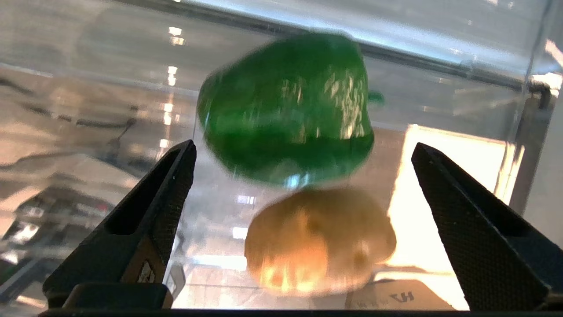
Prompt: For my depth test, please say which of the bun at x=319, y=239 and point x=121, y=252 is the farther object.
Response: The bun at x=319, y=239

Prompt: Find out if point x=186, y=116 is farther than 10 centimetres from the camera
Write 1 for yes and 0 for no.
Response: 1

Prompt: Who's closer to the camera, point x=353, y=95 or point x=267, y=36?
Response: Point x=353, y=95

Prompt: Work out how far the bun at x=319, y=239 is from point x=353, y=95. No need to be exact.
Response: 7 centimetres

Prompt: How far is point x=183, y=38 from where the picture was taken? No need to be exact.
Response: 24 centimetres

